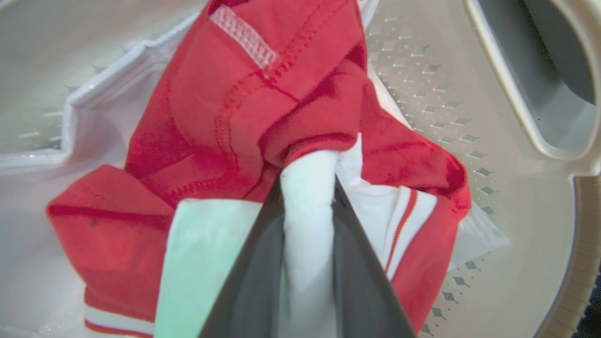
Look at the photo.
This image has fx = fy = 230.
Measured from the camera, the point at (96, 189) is 3.8 in away.
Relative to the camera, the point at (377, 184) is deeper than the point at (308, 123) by 1.4 in.
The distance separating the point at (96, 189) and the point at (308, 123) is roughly 3.8 in.
